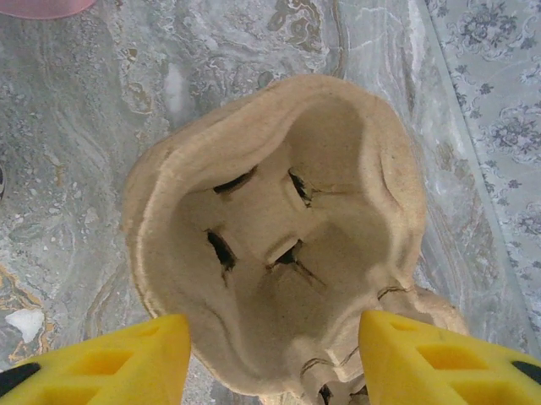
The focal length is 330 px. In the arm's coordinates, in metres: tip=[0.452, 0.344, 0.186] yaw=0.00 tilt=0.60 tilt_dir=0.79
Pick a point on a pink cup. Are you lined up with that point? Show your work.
Pink cup: pixel (38, 12)
Spot straight below the gripper: (234, 294)
Error right in the image ≈ -0.078 m
Error up in the image ≈ 0.150 m
Image right, in the arm's axes = (cos(yaw), sin(yaw)) = (cos(0.00), sin(0.00)) = (1.000, 0.000)
Image up, in the arm's axes = (-sin(yaw), cos(yaw)) = (0.000, 1.000)
Move = error right × image right + error up × image up = -0.078 × (1.000, 0.000) + 0.150 × (0.000, 1.000) = (-0.078, 0.150) m
New position = tip + move = (0.452, 0.344) + (-0.078, 0.150) = (0.374, 0.494) m
Distance to move = √((-0.078)² + 0.150²) = 0.169 m
Lined up (within 0.02 m)? 0.169 ≥ 0.02, so no
